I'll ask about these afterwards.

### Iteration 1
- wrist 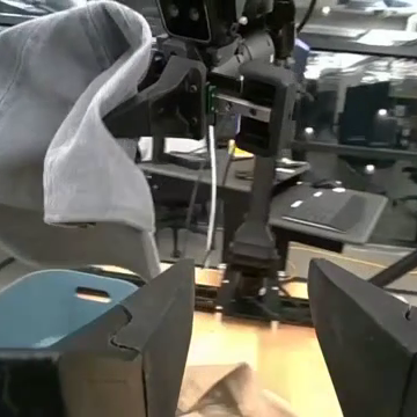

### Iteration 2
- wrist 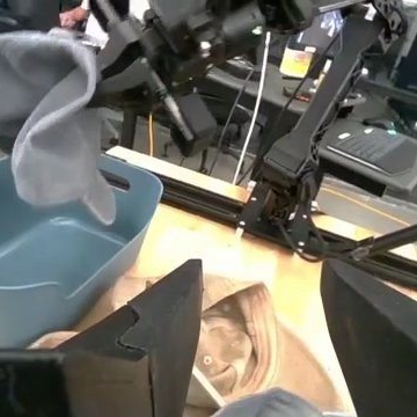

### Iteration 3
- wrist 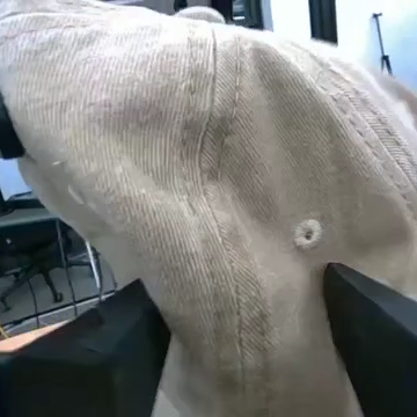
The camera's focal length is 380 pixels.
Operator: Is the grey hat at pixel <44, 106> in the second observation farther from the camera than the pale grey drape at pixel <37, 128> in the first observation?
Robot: yep
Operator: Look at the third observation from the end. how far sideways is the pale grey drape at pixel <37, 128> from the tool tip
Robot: left: 0.119 m
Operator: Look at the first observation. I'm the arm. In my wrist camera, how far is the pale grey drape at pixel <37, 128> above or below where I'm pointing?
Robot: up: 0.027 m
